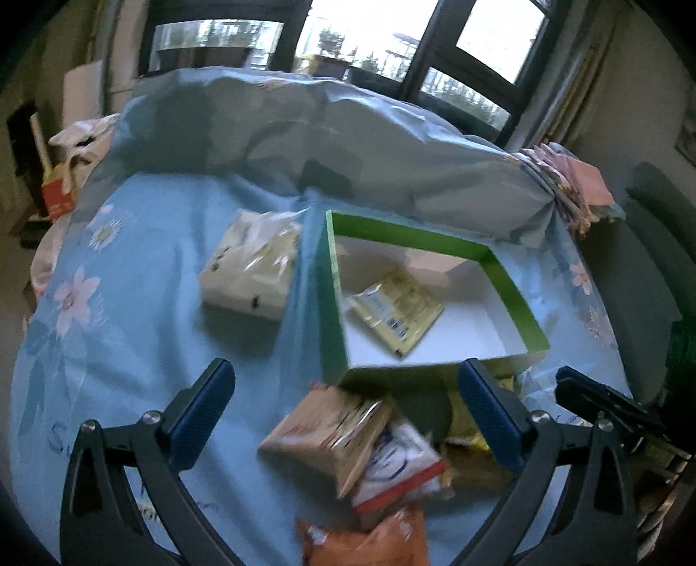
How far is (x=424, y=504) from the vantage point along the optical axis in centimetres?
17.2

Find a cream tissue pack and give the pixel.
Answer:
(252, 272)

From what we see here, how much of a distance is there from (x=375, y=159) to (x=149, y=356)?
506 millimetres

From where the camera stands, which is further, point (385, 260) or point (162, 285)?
point (385, 260)

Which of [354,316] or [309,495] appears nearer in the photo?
[309,495]

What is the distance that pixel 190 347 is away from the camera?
0.213 meters

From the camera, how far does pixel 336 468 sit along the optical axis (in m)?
0.145

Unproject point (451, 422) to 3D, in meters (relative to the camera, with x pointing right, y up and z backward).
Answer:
(0.107, -0.142, -0.237)

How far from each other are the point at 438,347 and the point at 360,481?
19.8cm

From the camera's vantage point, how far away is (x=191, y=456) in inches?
2.45

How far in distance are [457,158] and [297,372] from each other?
0.562 m

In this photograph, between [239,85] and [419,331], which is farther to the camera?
[239,85]

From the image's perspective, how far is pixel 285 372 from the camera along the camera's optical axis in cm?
23.5

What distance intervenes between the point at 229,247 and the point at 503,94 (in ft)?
5.033

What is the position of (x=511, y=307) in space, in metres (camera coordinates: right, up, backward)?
(0.236, -0.031, -0.336)

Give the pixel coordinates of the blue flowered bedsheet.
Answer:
(131, 348)

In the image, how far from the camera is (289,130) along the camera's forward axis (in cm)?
44.0

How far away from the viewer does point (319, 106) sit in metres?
0.437

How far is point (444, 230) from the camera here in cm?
52.9
